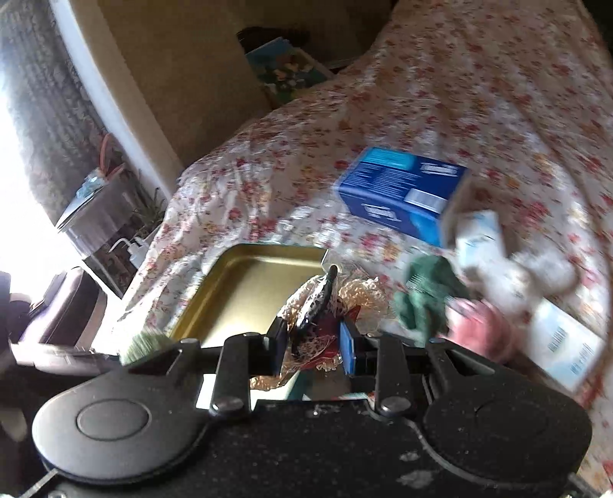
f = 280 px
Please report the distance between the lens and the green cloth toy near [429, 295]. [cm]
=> 22.7 centimetres.
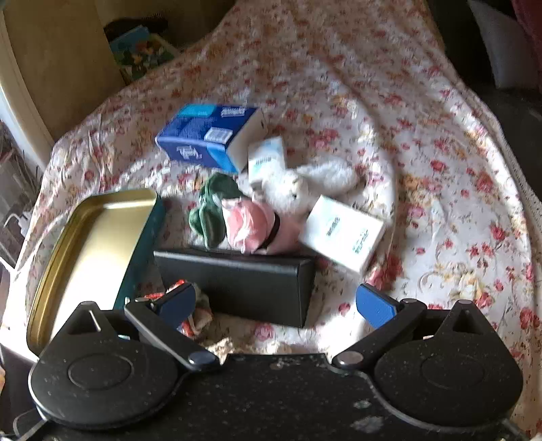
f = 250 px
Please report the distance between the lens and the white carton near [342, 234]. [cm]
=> 23.0 centimetres.
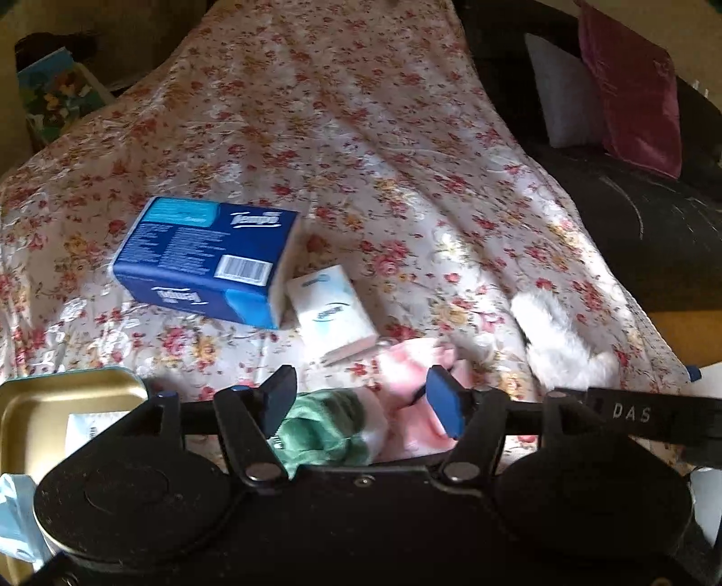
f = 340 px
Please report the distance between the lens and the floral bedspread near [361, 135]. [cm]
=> 48.5 centimetres.
